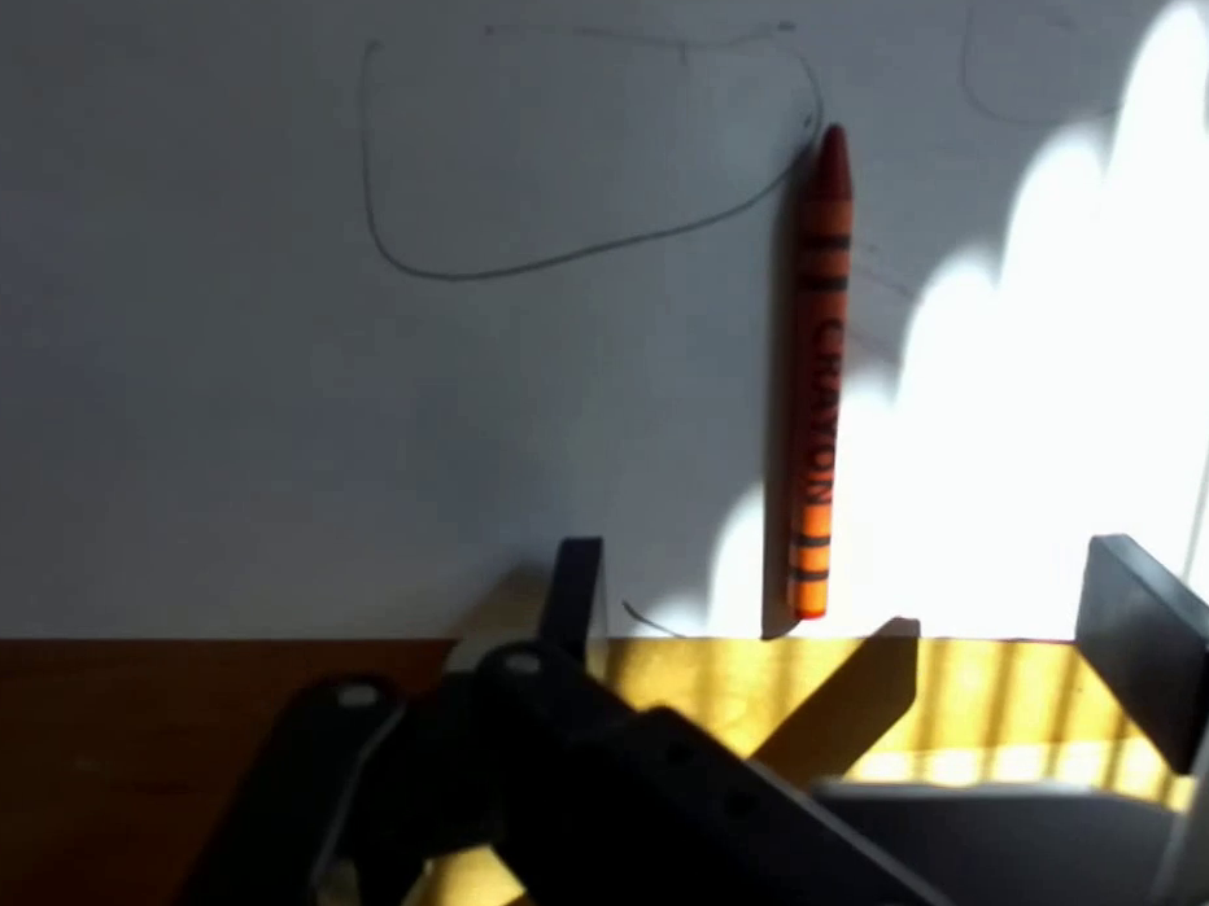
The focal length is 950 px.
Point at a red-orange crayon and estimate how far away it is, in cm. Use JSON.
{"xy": [823, 359], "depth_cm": 15.6}
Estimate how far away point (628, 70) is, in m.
0.142
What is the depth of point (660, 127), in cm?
14.5
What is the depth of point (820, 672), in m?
0.179
